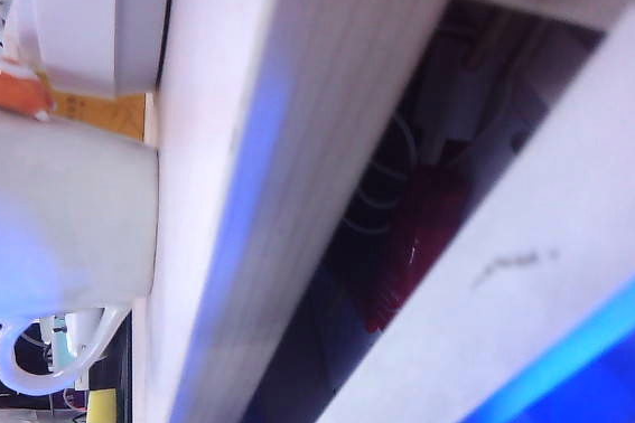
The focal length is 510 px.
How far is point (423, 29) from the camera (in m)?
0.068
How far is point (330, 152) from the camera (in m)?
0.082
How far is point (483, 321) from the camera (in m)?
0.066
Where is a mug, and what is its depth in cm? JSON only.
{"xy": [46, 216], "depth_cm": 20.7}
